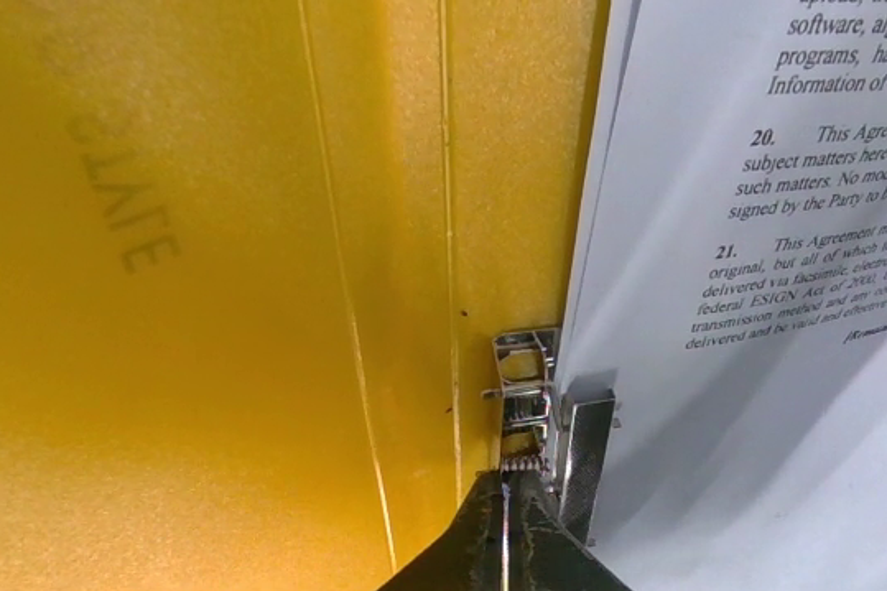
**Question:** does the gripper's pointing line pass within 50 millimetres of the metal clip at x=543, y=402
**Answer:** yes

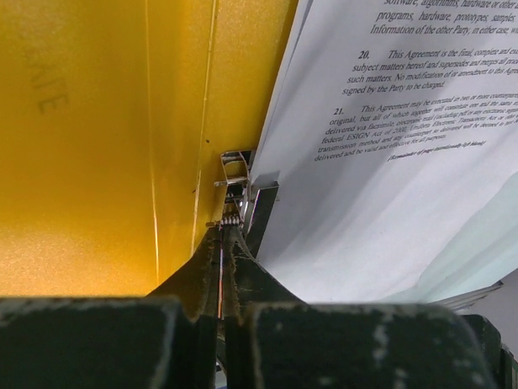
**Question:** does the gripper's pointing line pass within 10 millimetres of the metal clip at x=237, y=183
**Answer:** no

